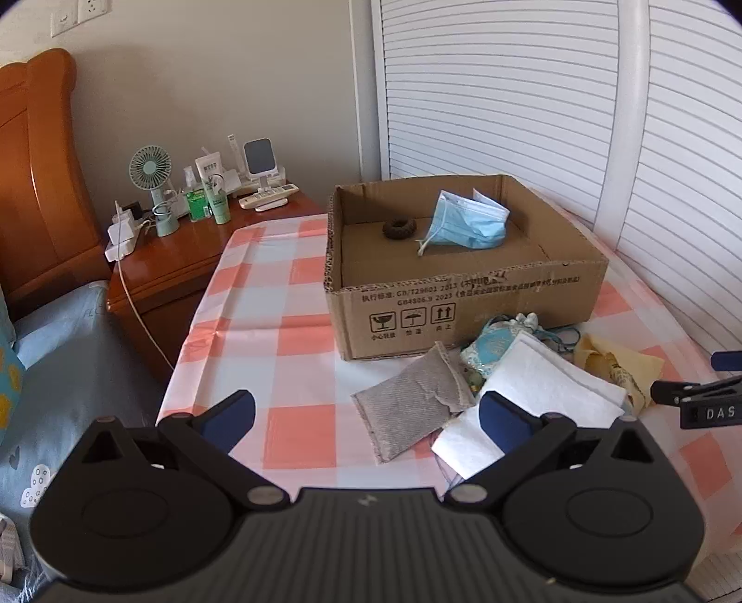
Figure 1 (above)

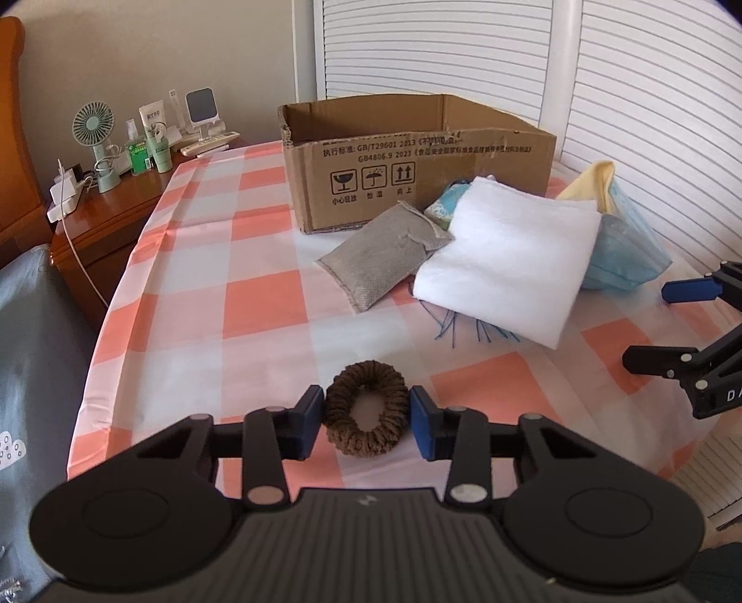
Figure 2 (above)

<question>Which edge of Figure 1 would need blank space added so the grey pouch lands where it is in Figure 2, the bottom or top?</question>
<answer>bottom</answer>
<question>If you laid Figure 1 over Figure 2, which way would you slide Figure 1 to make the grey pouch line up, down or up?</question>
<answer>up</answer>
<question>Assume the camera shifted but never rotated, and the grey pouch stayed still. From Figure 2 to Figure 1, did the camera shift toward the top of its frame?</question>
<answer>yes</answer>
